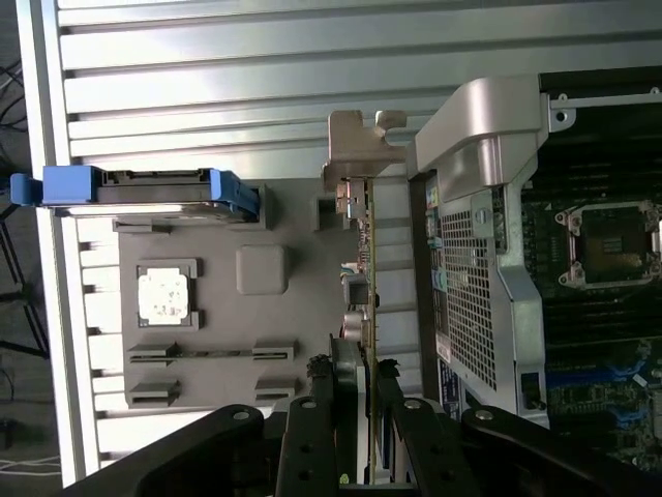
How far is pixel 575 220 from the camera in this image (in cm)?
36.1

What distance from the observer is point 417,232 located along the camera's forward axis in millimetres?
363

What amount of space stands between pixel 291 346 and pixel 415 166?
0.186 m

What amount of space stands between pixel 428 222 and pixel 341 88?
0.148 m

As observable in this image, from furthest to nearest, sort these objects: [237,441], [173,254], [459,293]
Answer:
[173,254], [459,293], [237,441]

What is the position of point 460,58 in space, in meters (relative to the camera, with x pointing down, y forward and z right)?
(-0.182, 0.378, 0.122)

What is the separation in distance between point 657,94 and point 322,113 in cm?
24.9

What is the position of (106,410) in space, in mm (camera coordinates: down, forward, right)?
(150, 385, -214)

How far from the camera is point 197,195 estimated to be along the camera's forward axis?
223 millimetres

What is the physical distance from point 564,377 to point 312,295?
0.240 meters

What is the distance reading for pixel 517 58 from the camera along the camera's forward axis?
378 millimetres

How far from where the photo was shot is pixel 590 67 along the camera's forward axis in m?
0.379

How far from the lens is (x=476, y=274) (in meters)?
0.259

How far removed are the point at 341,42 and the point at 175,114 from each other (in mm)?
169

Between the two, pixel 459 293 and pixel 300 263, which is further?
pixel 300 263

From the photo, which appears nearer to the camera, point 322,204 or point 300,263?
point 322,204

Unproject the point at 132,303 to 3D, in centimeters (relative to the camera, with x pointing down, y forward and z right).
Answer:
(4.6, 36.9, -17.9)

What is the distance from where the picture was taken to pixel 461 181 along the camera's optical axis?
27.1 centimetres

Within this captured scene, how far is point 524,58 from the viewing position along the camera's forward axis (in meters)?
0.378

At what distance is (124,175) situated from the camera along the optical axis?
0.224 m

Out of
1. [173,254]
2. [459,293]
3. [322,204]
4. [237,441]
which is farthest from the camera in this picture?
[173,254]

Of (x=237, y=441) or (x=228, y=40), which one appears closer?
(x=237, y=441)

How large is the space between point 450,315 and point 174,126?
0.299 m
